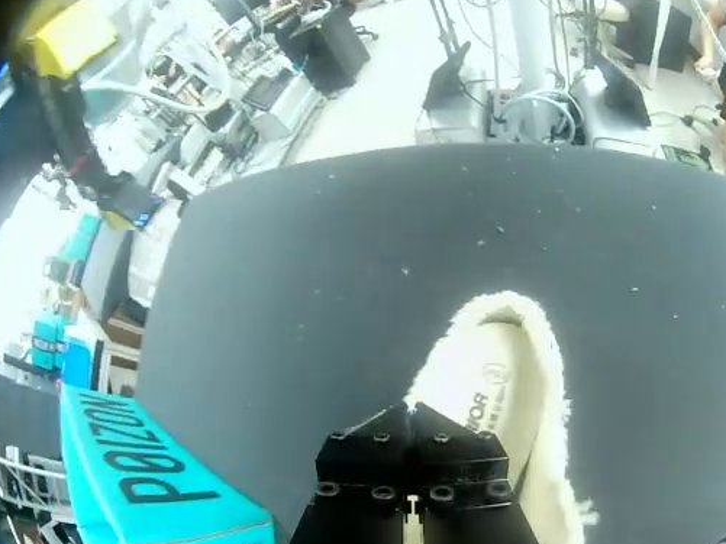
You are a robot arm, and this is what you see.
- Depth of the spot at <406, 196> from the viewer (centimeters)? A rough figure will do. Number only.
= 26
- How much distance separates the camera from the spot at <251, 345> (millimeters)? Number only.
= 288
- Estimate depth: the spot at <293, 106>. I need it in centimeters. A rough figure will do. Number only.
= 164
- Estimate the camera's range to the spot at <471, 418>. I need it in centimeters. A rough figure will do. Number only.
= 14
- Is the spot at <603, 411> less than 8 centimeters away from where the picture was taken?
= Nope.
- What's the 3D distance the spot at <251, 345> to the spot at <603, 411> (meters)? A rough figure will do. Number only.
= 0.30
